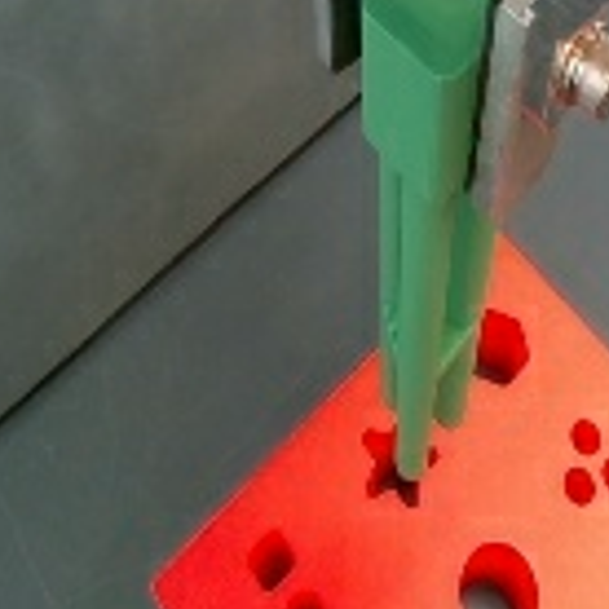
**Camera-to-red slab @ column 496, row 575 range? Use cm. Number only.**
35.0

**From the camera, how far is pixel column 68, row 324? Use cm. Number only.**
42.8

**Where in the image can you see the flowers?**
Not found

